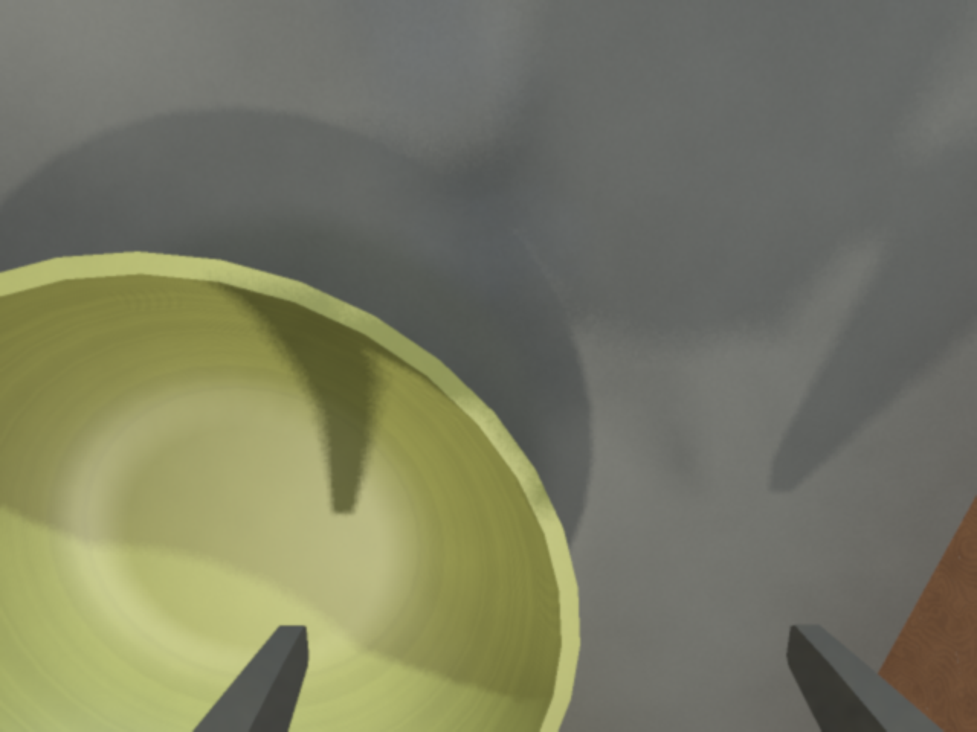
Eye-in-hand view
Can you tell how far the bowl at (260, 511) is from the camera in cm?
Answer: 13.2
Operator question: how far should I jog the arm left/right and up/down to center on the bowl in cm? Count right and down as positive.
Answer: -5.7, -1.1
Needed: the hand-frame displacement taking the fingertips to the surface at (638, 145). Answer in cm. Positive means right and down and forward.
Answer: 1.7, -8.2, 2.8
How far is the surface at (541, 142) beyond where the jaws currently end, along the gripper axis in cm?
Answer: 2.8
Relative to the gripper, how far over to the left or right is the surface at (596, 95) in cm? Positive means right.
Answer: 0.9
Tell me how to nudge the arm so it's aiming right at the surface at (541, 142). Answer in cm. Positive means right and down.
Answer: -0.1, -8.3
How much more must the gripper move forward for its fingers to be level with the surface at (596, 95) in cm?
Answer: 2.7
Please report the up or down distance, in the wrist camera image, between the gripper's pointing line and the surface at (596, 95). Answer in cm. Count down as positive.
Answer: -9.0
